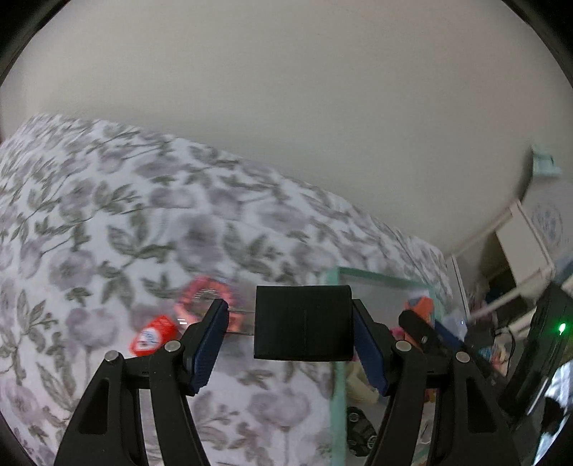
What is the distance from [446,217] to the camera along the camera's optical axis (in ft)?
1.375

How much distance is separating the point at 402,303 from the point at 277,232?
0.233 metres

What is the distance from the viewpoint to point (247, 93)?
28.2cm

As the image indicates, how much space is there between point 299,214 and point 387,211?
0.716 ft

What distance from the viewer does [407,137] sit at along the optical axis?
30.5cm

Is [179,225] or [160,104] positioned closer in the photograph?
[179,225]

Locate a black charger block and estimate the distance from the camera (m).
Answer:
(303, 323), 0.098 m

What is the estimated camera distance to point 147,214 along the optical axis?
0.751 ft

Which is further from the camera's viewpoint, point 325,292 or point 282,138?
point 282,138

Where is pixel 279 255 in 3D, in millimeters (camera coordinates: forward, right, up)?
(278, -8, -11)

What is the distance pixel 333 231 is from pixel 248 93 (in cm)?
26.2

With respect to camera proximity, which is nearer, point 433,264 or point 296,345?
point 296,345

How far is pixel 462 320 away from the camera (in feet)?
1.086

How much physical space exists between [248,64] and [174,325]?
35.5 cm

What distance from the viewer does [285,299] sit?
0.102m

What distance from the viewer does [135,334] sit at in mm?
163

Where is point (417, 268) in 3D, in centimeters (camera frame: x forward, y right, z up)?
(39.4, 27.1, -4.5)

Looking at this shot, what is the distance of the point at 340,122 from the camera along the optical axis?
1.007 feet
